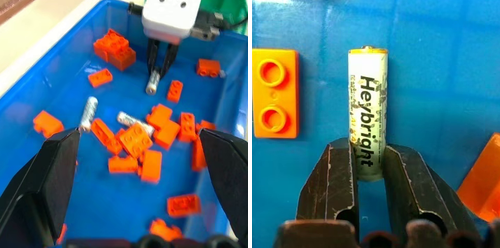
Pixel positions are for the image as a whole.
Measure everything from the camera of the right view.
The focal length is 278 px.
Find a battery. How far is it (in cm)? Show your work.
Pixel: (368, 110)
Edge pixels: (368, 47), (368, 181)
Size in the image = 181 - 47 = 134 px
Real size ≈ 5.2 cm
Depth = focal length * real size / size in the image = 278 * 5.2 / 134 = 10.8 cm
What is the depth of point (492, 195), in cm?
10.4
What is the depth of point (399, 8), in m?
0.10
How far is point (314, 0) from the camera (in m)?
0.10
